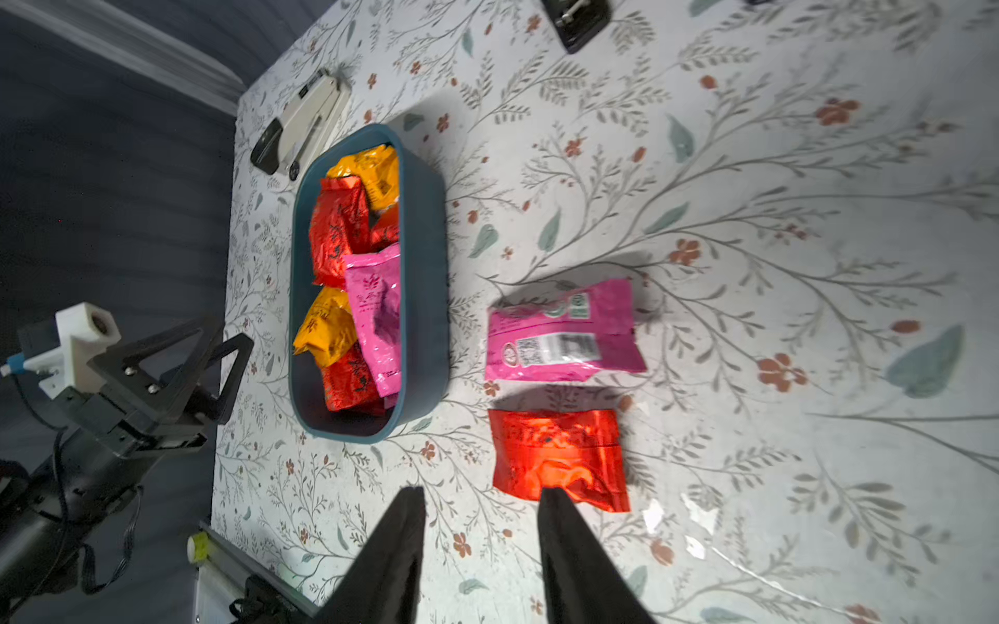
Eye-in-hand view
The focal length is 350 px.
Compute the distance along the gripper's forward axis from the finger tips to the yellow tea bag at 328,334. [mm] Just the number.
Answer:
209
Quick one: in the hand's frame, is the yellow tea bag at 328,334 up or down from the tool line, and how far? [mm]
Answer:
down 75
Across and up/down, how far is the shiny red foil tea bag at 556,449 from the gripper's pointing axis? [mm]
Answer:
right 44 / down 87
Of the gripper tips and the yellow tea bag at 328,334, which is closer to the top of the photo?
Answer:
the yellow tea bag at 328,334
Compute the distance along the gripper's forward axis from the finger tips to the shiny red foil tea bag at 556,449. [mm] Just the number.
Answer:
98
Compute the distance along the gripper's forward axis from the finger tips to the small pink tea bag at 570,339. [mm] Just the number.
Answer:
105
